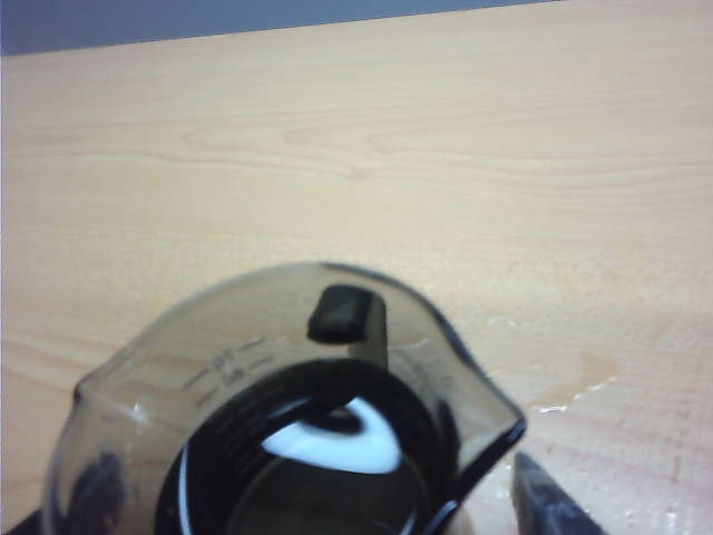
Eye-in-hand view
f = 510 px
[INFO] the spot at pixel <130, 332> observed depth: 7.0 in
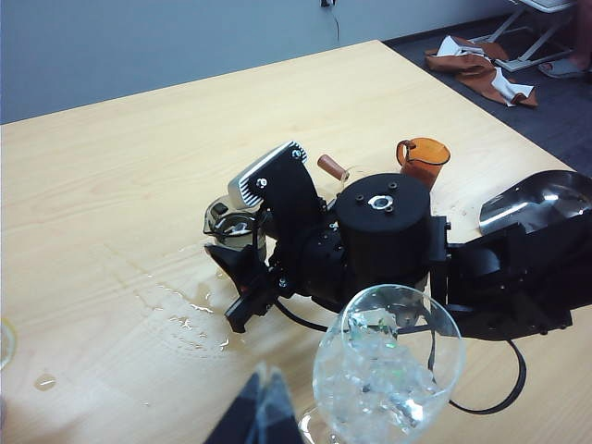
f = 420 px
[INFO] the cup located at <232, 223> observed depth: 16.1 in
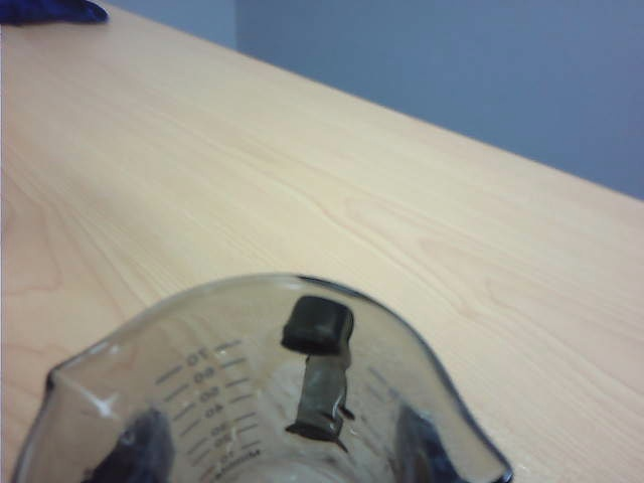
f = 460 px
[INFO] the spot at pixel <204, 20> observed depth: 84.7 in
